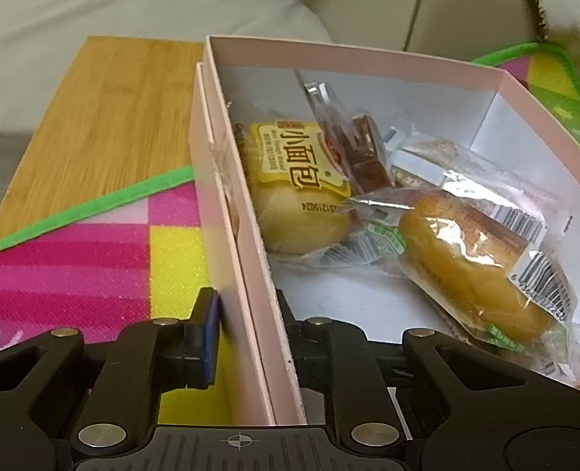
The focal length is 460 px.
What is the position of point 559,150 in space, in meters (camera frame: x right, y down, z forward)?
(0.149, -0.042, 0.220)

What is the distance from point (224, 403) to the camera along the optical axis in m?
0.148

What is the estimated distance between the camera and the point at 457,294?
0.524 feet

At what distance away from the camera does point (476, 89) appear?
248 mm

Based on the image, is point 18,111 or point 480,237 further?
point 18,111

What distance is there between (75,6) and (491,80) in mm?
526

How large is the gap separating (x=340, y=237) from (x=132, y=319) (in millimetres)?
87

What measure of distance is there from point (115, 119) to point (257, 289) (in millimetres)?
204

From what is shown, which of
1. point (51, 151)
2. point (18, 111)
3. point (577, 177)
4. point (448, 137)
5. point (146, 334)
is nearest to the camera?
point (146, 334)

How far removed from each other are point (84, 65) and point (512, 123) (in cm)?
30.0

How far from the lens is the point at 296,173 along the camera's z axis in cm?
18.4

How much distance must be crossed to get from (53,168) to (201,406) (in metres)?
0.159

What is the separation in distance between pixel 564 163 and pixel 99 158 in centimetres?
25.7

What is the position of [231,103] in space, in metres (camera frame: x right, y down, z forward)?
(-0.027, -0.063, 0.213)

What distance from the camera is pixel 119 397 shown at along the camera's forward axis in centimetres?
6.8

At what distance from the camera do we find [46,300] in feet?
0.520

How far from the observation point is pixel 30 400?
6.3 centimetres

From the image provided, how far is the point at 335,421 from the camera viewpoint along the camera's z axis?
0.068 metres

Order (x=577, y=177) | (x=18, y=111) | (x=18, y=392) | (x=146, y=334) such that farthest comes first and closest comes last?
1. (x=18, y=111)
2. (x=577, y=177)
3. (x=146, y=334)
4. (x=18, y=392)

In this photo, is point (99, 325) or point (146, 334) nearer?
point (146, 334)

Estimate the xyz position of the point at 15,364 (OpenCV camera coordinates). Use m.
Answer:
(-0.050, 0.026, 0.074)

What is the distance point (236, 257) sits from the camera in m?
0.126

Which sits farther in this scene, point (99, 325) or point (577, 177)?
point (577, 177)
